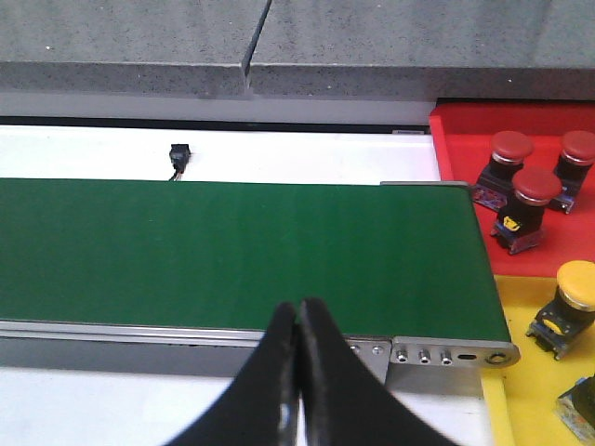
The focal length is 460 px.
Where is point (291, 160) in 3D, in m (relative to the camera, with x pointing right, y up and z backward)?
(-0.004, 0.062, -0.544)

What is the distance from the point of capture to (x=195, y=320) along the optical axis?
0.317 metres

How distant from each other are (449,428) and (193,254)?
8.87 inches

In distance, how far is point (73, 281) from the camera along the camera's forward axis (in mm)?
345

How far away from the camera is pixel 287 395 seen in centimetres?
7.4

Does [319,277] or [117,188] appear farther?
[117,188]

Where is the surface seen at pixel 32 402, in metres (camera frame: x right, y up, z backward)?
(-0.201, -0.146, -0.353)

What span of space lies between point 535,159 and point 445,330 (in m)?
0.308

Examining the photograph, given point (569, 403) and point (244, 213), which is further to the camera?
point (244, 213)

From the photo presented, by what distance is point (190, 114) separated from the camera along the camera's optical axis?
587 millimetres

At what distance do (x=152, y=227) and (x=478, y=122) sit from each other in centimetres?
39.2

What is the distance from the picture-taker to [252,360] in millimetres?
85

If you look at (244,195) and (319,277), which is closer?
(319,277)

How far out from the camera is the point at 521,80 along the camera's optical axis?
496mm

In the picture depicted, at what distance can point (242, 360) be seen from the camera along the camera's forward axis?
0.336m

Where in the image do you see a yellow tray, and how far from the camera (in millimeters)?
(529, 390), 341 millimeters

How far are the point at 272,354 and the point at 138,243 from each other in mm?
306

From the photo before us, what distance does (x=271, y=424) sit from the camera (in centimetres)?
6.5

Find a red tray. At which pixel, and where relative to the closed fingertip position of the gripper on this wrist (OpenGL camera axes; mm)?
(465,163), offset (191, 88, -407)
